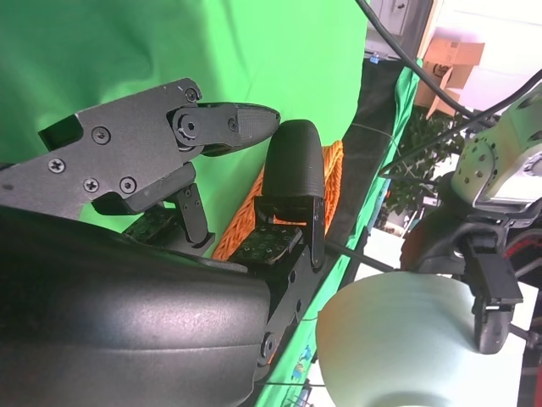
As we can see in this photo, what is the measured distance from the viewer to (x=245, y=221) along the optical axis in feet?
1.276

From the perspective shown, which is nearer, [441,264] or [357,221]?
[441,264]

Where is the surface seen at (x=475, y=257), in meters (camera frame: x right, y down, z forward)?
(0.167, 0.045, 0.271)

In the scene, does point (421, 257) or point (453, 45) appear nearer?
point (421, 257)

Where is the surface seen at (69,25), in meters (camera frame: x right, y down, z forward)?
(-0.101, -0.087, 0.159)

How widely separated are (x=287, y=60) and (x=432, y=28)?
186.5 centimetres

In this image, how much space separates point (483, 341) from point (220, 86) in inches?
11.93

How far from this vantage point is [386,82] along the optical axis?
3.831 ft

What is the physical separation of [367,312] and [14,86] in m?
0.300

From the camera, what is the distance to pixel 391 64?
3.945ft

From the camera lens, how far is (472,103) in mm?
2408

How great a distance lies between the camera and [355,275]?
1.446 meters

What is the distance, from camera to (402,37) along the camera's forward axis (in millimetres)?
1963

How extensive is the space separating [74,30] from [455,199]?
0.292 meters

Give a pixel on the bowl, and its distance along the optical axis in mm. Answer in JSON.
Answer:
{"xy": [398, 340], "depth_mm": 277}

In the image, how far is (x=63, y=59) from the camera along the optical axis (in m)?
0.162

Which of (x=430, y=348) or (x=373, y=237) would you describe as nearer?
(x=430, y=348)

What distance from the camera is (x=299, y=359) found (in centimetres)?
91.6
